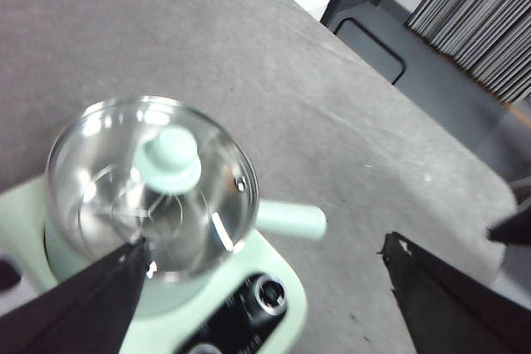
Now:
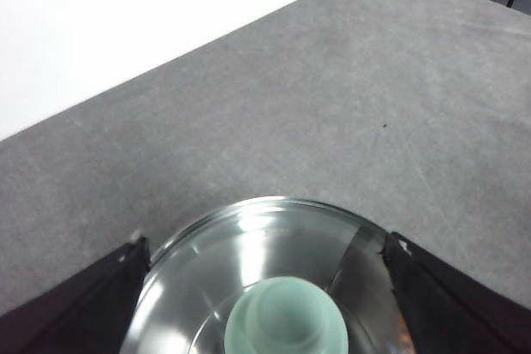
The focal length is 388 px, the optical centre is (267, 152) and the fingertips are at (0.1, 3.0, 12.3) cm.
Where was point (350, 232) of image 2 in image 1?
[213, 133]
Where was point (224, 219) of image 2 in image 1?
[134, 106]
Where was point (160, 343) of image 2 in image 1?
[79, 172]
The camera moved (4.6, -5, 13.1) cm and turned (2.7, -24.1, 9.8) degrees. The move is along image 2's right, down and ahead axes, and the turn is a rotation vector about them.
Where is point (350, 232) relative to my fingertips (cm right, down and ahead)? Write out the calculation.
Match in image 1: (213, 133)
Lens distortion: small
With the camera's turn undone = (213, 133) rotated by (-2.7, 24.1, -9.8) degrees = (378, 147)
Parallax in y = 147 - 232 = -85 px
Pixels from centre = 147 - 152 = -5 px
Depth = (focal length * move down - pixels from centre * move ahead) / parallax = (388 * (-5) - (-5) * 13.1) / (-85) = (-1940 - (-65.5)) / (-85) = -1874.5 / (-85) = 22.1 cm
Right of the camera = (x - centre x) * depth / focal length = (350 - 267) * 22.1 / 388 = 4.7 cm
Down from the camera = (y - centre y) * depth / focal length = (232 - 152) * 22.1 / 388 = 4.6 cm
Offset = (right, down, depth) - fingertips = (4.7, 4.6, 22.1) - (0.1, 3.0, 12.3) = (4.6, 1.6, 9.8) cm
Would the fingertips close on that exact spot? no
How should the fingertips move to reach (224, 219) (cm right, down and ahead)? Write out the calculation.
Match in image 1: (134, 106)
Lens distortion: small
With the camera's turn undone = (134, 106) rotated by (-2.7, 24.1, -9.8) degrees = (298, 135)
Parallax in y = 135 - 219 = -84 px
Pixels from centre = 135 - 152 = -17 px
Depth = (focal length * move down - pixels from centre * move ahead) / parallax = (388 * (-5) - (-17) * 13.1) / (-84) = (-1940 - (-222.7)) / (-84) = -1717.3 / (-84) = 20.4 cm
Right of the camera = (x - centre x) * depth / focal length = (224 - 267) * 20.4 / 388 = -2.3 cm
Down from the camera = (y - centre y) * depth / focal length = (219 - 152) * 20.4 / 388 = 3.5 cm
Offset = (right, down, depth) - fingertips = (-2.3, 3.5, 20.4) - (0.1, 3.0, 12.3) = (-2.4, 0.5, 8.1) cm
Would the fingertips close on that exact spot? no
